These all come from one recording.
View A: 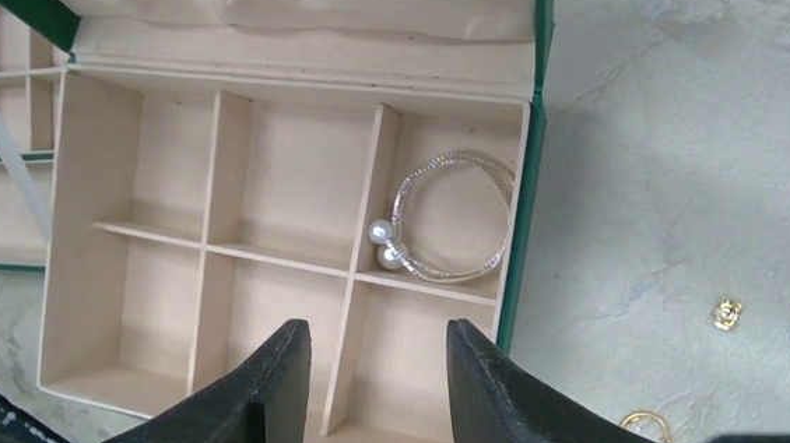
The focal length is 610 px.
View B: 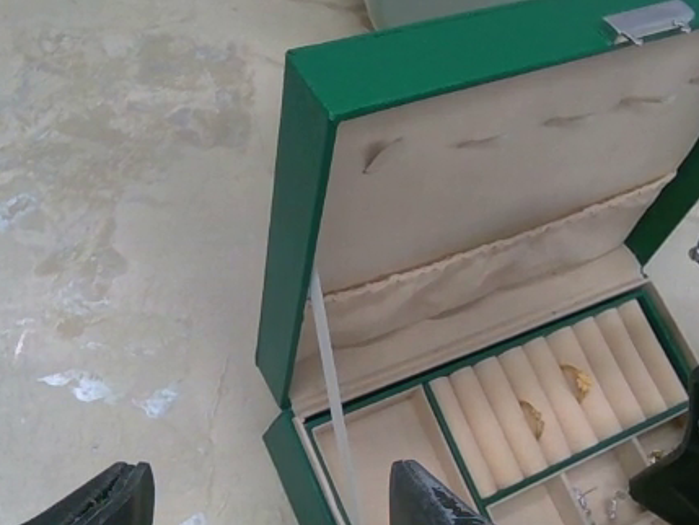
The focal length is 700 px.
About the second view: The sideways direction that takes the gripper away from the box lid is left.
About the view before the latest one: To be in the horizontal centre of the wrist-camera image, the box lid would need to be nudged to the right.
